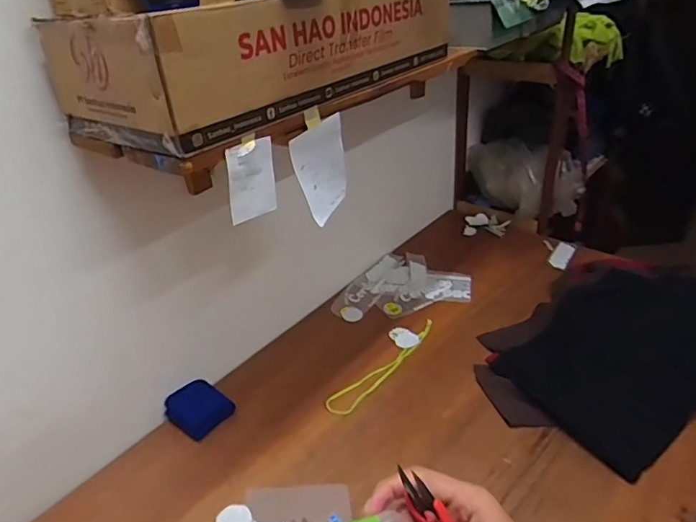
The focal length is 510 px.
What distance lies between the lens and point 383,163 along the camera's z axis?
5.074 feet

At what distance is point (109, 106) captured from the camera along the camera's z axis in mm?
631

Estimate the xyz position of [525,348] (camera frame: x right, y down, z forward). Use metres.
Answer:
(0.425, 0.209, 1.254)

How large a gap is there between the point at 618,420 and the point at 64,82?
1218mm

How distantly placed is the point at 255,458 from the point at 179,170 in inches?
25.16

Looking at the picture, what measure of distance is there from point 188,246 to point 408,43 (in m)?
0.593

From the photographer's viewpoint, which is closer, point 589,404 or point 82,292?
point 82,292

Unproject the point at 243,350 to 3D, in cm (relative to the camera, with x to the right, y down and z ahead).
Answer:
(-24.4, 20.7, 119.4)

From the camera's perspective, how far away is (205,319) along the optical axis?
3.714 feet

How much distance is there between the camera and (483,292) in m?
1.418

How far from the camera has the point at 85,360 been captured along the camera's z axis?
1033 mm

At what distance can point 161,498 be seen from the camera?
37.89 inches

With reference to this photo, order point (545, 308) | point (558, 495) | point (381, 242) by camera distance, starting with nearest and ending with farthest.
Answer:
point (558, 495), point (545, 308), point (381, 242)

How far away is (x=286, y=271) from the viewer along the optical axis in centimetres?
129.4

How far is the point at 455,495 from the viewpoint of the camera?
361 millimetres

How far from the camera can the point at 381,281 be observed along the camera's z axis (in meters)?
1.506

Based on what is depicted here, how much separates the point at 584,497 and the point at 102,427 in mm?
932

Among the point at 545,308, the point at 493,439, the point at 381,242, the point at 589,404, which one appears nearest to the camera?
the point at 493,439

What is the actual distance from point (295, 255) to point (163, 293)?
0.358 meters

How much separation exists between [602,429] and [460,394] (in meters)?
0.320

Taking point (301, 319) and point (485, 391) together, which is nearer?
point (485, 391)

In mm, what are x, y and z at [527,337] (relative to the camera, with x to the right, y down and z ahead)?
(435, 186, 1271)

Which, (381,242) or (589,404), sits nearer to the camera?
(589,404)
